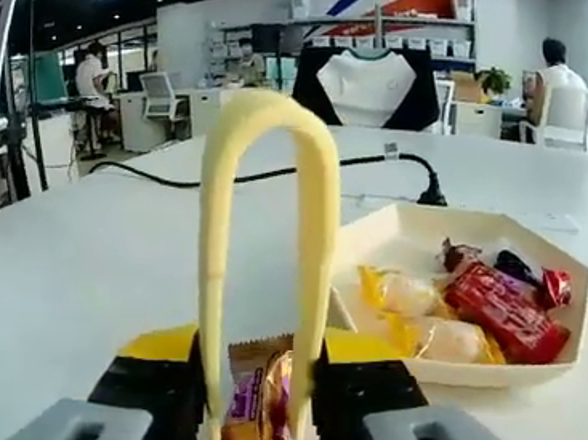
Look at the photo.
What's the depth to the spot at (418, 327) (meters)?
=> 0.16 meters
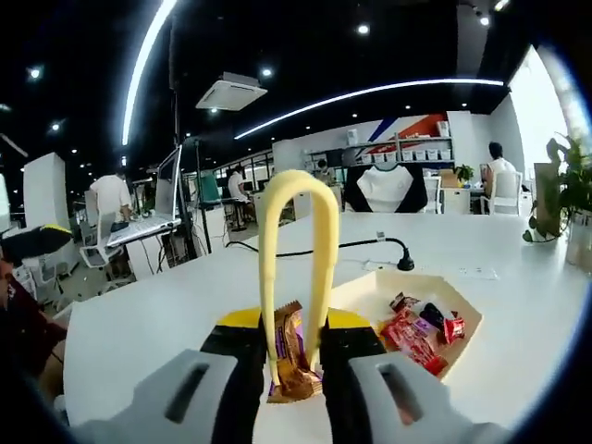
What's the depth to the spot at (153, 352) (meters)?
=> 0.16 meters
